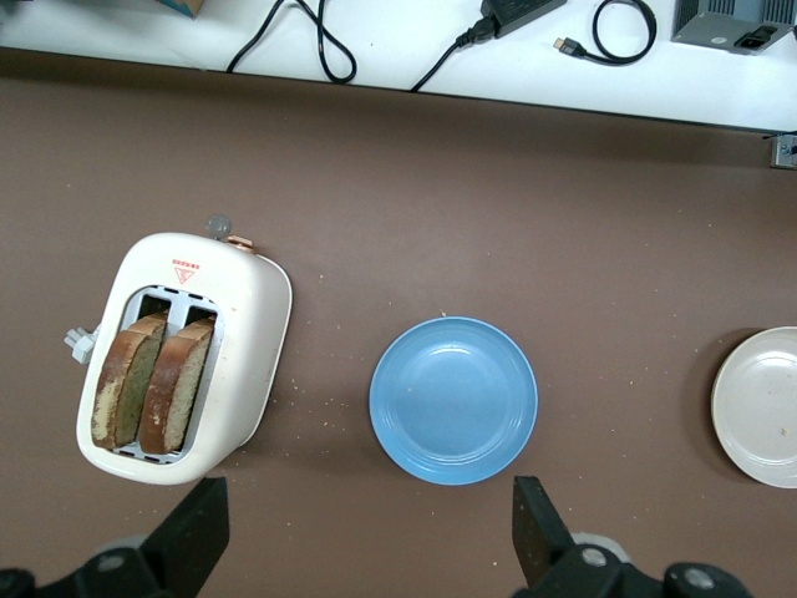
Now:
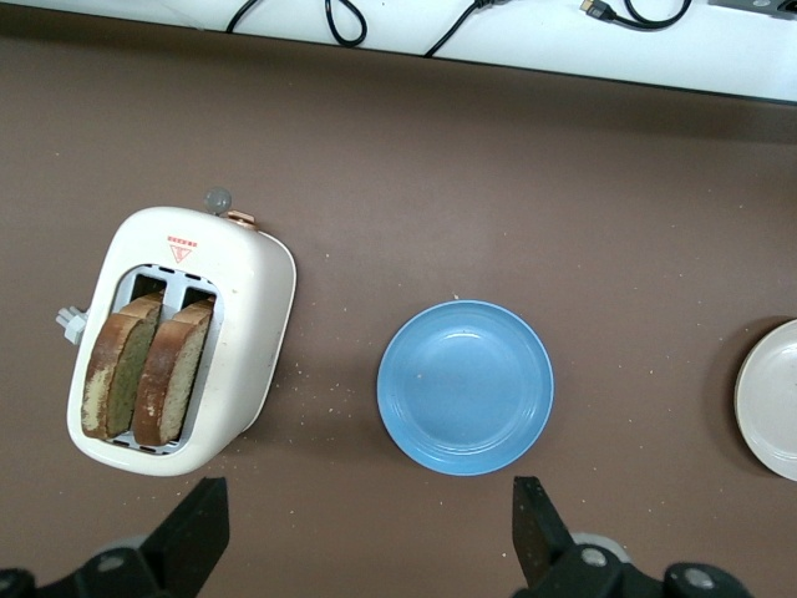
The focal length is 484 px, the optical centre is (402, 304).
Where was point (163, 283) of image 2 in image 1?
[168, 303]
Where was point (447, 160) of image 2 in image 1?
[433, 186]
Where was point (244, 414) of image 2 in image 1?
[243, 426]
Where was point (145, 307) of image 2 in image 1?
[151, 324]
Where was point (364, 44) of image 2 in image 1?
[354, 81]
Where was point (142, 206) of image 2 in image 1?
[149, 232]
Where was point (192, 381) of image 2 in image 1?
[194, 394]
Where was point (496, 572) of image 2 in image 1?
[487, 581]
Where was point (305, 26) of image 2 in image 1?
[300, 65]
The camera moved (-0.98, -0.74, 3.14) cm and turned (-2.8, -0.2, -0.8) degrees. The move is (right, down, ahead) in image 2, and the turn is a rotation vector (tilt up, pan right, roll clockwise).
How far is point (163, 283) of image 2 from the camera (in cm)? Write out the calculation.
In image 1: (168, 303)
Lens distortion: small
Corrected for the turn = (168, 303) rotated by (2.8, 0.2, 0.8) degrees = (170, 276)
Shift in x = 170 - 163 = 7 px, too small to triangulate
Depth ≈ 42.7 cm
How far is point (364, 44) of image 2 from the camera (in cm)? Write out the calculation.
In image 1: (354, 81)
Lens distortion: small
Corrected for the turn = (354, 81) rotated by (2.8, 0.2, 0.8) degrees = (358, 51)
Shift in y = 51 - 44 = 7 px, too small to triangulate
Depth ≈ 54.9 cm
